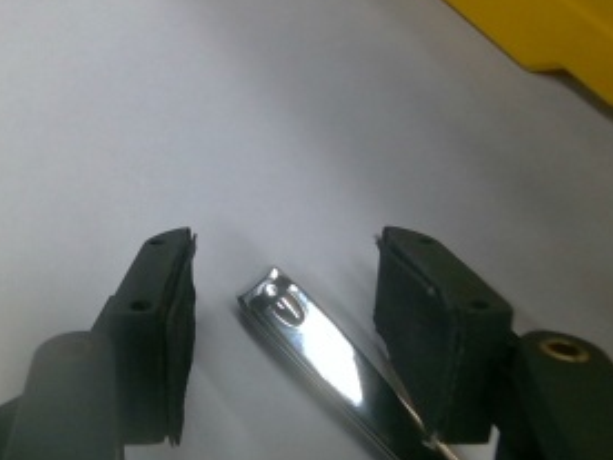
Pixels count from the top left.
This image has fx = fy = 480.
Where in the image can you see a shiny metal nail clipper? (x=347, y=374)
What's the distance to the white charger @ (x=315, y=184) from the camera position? not visible
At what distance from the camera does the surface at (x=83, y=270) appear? 11.3 centimeters
